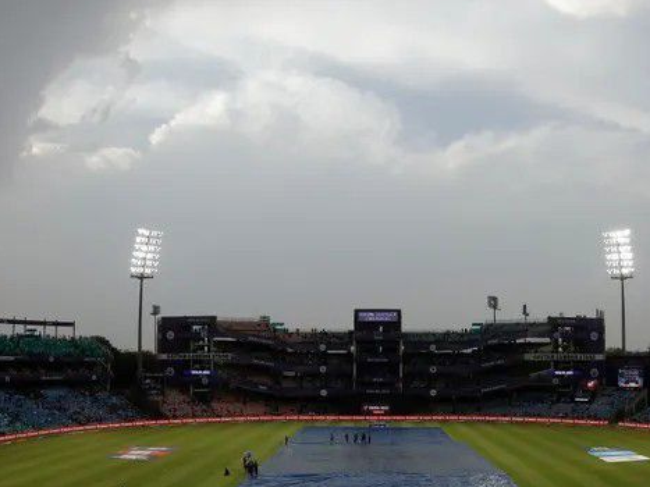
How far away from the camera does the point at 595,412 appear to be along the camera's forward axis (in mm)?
71232

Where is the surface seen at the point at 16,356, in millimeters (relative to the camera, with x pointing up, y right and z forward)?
(-12831, -33823, 76744)

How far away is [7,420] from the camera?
2458 inches

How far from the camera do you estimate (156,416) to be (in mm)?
76413

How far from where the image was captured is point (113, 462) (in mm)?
44837

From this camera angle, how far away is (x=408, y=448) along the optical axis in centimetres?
5117

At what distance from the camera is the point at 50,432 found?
6100cm

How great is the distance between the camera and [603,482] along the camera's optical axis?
1412 inches

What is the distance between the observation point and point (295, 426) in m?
67.9

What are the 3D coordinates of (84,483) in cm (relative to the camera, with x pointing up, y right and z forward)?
(-1339, -1313, 3784)

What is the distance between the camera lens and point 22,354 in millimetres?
77856

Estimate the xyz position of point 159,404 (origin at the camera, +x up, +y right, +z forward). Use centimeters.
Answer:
(-1916, -1912, 8004)
